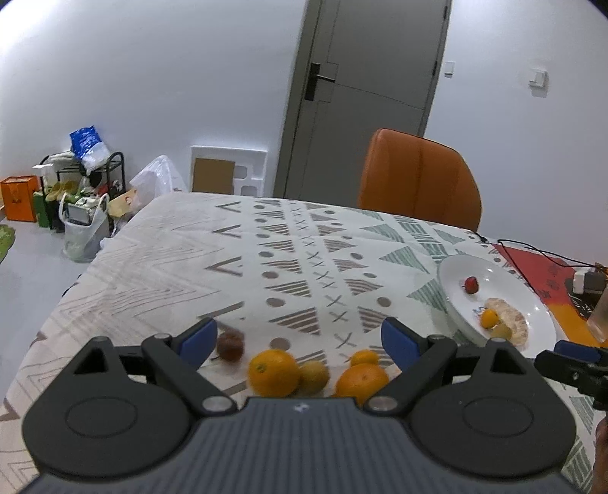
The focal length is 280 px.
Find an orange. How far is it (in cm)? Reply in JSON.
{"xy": [273, 372], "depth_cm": 18.3}
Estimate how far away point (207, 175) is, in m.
1.551
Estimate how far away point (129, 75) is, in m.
1.185
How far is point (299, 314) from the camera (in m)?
0.269
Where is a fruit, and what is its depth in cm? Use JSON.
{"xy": [364, 355], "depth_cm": 22.3}
